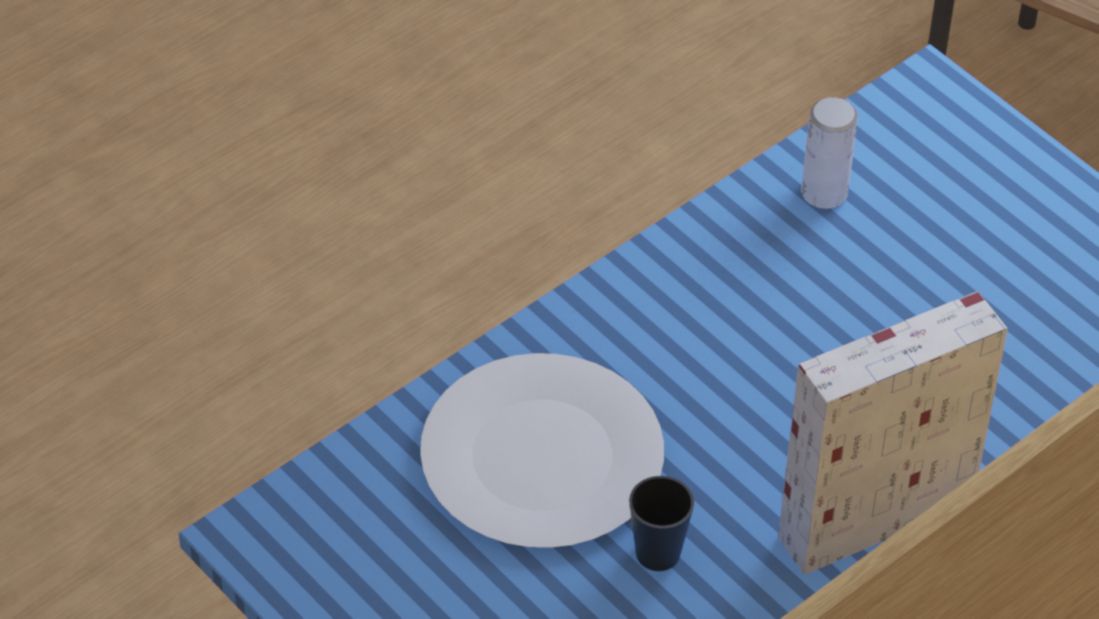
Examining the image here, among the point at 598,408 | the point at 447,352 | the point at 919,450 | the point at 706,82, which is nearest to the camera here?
the point at 919,450

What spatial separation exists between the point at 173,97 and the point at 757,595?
5.928 ft

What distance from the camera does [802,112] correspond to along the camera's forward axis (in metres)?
4.624

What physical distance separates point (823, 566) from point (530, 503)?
1.020 feet

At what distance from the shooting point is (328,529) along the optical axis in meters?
3.166

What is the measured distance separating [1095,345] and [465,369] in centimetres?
68.8

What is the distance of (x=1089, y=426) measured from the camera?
8.934 ft

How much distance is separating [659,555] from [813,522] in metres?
0.163

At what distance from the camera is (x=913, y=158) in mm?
3513

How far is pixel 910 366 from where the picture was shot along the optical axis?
116.01 inches

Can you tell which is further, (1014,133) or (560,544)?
(1014,133)

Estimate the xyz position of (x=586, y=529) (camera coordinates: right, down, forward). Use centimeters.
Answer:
(3.8, 22.7, 315.3)

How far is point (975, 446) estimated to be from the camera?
122.66 inches

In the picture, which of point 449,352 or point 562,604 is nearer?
point 562,604

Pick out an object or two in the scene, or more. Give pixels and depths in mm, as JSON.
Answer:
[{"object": "can", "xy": [829, 152], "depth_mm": 3385}, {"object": "plate", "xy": [540, 449], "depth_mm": 3231}]

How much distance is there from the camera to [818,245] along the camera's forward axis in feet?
11.239

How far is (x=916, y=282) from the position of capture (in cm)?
339.3

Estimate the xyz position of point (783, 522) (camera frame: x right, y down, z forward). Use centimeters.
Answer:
(24.0, 21.9, 313.7)
